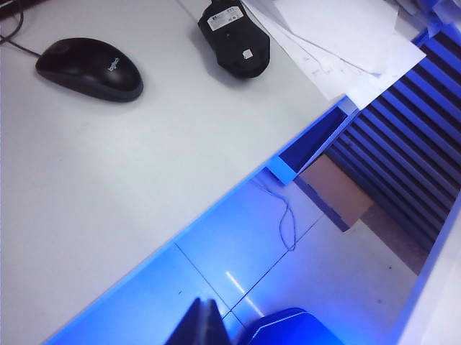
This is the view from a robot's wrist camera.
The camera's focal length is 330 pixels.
1. Wider than 0.027 m? I mean the grey mouse. Yes or no?
yes
2. From the camera's point of view, which is nearer: the white label or the grey mouse? Tell me briefly.
The grey mouse is closer.
